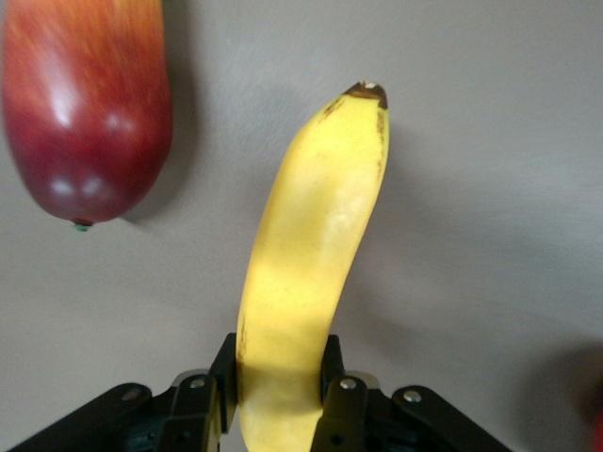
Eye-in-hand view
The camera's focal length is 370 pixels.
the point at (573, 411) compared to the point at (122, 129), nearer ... the point at (122, 129)
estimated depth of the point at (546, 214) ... 17.9 cm
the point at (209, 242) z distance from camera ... 19.8 cm
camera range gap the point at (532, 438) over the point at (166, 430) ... 11.7 cm
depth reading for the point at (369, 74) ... 17.3 cm
